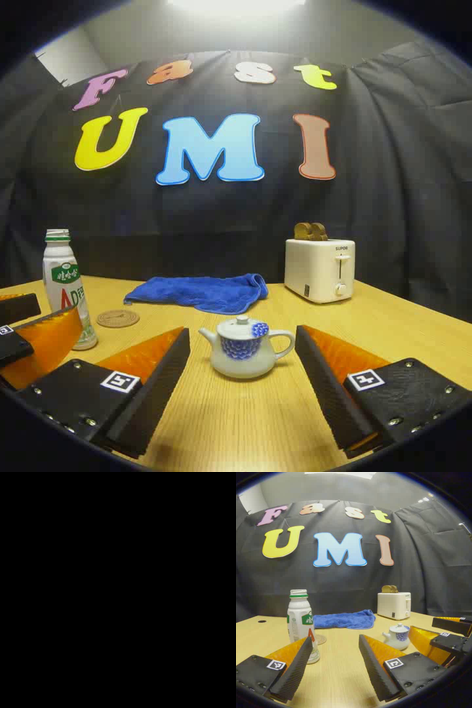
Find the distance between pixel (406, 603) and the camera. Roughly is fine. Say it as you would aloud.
Twenty-one inches
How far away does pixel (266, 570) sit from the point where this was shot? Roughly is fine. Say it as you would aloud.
Twenty-two inches
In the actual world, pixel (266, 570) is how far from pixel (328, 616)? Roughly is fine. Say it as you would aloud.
Twenty-four inches
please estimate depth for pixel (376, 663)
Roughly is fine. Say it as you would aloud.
Three inches
